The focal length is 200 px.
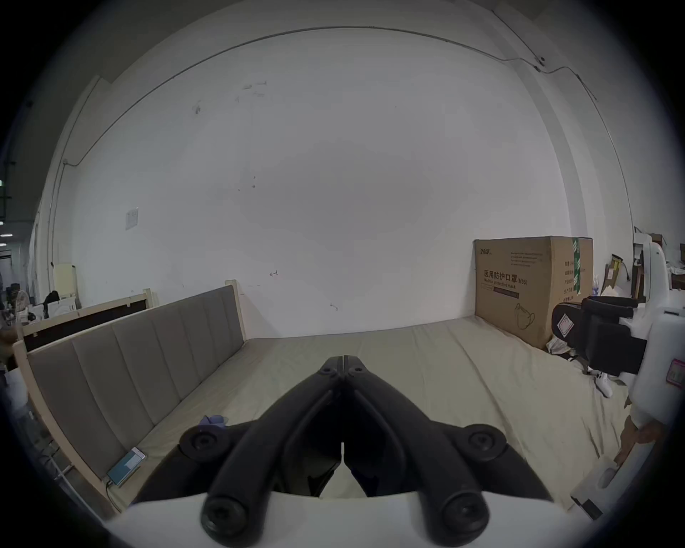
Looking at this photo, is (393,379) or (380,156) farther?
(380,156)

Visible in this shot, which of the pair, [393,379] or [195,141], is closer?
[393,379]

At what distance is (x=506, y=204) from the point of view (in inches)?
42.12

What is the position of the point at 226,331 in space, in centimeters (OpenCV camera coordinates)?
(-61.2, 29.8, 93.5)

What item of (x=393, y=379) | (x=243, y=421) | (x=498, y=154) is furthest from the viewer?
(x=498, y=154)

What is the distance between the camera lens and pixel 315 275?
1137 millimetres

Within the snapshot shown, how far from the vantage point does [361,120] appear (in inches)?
40.49

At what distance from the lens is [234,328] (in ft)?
3.357

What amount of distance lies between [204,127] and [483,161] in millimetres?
2046

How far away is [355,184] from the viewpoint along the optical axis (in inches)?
42.51

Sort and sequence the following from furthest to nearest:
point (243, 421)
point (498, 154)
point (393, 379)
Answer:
point (498, 154), point (393, 379), point (243, 421)

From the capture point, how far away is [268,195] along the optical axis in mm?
1088

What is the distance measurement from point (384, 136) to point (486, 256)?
95.6cm

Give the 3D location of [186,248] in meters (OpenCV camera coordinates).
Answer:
(-1.066, -0.185, 1.118)

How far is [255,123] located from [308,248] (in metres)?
0.954

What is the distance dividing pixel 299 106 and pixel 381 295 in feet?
4.377

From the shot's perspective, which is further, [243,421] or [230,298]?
[230,298]

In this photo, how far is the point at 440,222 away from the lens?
1.100 metres

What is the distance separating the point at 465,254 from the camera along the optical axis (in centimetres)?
112.1

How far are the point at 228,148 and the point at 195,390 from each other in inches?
54.89

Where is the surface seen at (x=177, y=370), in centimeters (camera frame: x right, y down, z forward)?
(-61.0, 35.2, 53.0)

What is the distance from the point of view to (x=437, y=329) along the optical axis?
1045 mm

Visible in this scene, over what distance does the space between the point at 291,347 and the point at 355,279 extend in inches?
20.16
